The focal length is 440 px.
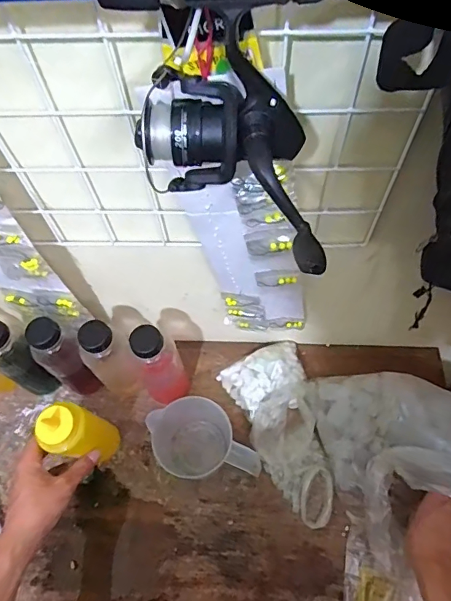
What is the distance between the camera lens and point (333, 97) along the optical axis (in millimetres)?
317

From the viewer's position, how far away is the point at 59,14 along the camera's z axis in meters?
0.279

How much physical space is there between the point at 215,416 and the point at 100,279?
0.264 metres

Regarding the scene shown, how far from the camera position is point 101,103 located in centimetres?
33.5

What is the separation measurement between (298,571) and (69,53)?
634 mm

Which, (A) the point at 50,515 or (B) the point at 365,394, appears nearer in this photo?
(A) the point at 50,515

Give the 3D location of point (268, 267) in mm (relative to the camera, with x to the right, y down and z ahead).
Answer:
(46, -36, 484)

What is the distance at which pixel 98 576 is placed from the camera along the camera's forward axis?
0.733 metres

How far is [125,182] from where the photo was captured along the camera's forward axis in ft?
1.349

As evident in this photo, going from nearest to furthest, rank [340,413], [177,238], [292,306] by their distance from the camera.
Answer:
[177,238] < [292,306] < [340,413]

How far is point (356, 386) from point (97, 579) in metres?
0.527

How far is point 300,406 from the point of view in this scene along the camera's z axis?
25.52 inches

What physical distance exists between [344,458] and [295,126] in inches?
19.22

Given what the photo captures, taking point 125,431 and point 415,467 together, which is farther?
point 125,431

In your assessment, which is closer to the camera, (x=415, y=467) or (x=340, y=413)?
(x=415, y=467)

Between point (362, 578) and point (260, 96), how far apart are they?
0.601m

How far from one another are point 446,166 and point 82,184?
1.002ft

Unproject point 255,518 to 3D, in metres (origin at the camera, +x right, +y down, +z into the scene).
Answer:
(0.042, 0.304, 0.620)

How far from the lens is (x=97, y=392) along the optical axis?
0.712 meters

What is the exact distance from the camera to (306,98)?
0.321 metres

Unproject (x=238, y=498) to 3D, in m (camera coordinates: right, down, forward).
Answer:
(0.019, 0.281, 0.632)

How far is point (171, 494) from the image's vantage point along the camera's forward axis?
25.18 inches

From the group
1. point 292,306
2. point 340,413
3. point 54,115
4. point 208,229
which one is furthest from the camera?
point 340,413
